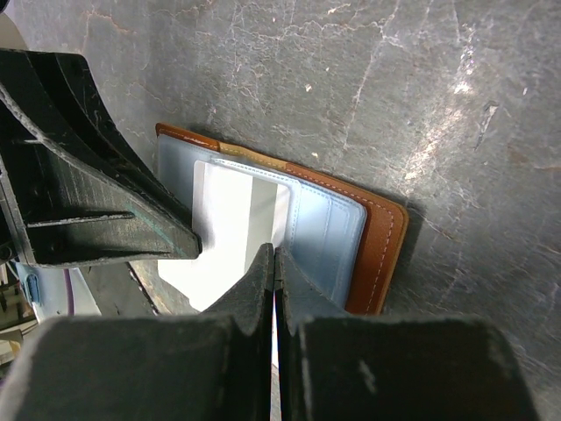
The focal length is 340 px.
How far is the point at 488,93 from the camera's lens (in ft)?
0.30

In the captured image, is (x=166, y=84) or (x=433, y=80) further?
(x=166, y=84)

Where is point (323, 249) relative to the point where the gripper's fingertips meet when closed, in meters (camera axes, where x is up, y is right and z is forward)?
(0.003, 0.019, -0.013)

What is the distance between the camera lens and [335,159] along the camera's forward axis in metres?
0.13

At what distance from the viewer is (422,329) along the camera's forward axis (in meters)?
0.03

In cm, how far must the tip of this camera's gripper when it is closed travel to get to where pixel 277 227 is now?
1.1

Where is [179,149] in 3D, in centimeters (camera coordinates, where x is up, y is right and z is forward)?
(3.4, -5.4, 18.5)

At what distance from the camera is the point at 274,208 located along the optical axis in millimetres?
151

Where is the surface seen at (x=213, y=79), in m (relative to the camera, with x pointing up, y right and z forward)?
(0.068, -0.034, 0.175)

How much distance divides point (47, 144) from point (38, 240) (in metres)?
0.05

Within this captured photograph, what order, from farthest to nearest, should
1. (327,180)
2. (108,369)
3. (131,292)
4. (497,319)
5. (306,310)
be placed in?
(131,292), (327,180), (497,319), (306,310), (108,369)

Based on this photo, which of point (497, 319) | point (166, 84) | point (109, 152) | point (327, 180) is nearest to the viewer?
point (497, 319)

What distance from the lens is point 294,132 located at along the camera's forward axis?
143mm

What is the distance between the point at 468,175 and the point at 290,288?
6.1cm

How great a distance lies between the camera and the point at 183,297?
0.24m

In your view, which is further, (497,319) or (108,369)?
(497,319)

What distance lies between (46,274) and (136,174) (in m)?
0.56

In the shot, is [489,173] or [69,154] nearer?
[489,173]

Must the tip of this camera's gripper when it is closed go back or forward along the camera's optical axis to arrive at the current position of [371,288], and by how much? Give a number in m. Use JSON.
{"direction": "back", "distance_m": 0.025}

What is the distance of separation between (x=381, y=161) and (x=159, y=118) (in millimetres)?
161

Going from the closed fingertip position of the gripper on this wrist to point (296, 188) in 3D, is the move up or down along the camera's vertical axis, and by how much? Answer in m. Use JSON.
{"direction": "up", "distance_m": 0.027}

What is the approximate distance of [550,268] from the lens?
0.09 meters

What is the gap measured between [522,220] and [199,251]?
133 millimetres

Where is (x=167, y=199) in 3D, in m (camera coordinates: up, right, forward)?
(0.006, -0.057, 0.176)

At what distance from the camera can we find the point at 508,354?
3.2cm

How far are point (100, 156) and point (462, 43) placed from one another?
160mm

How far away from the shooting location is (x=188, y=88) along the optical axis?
0.632 ft
